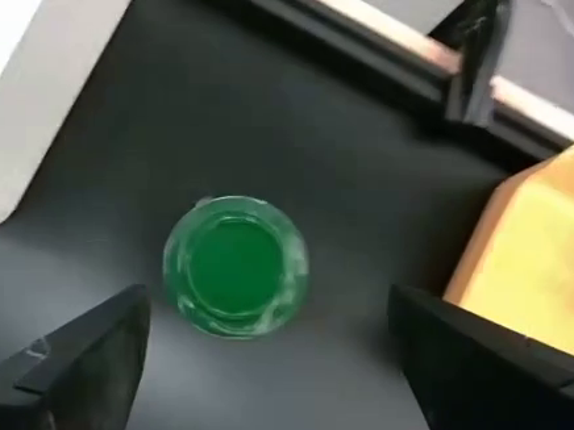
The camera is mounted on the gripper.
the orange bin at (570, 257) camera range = 244 mm
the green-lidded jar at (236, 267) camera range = 133 mm
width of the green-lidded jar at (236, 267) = 46 mm
